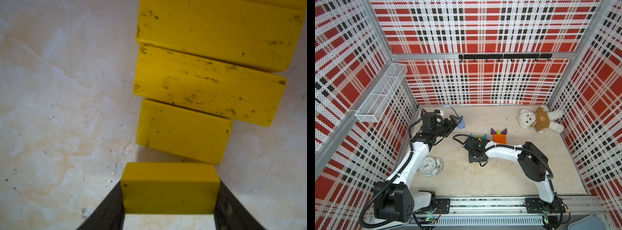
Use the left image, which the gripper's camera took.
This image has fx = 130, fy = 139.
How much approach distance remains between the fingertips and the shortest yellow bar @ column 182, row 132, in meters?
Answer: That'd be 0.010 meters.
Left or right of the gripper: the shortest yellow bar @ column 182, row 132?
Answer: That's right.
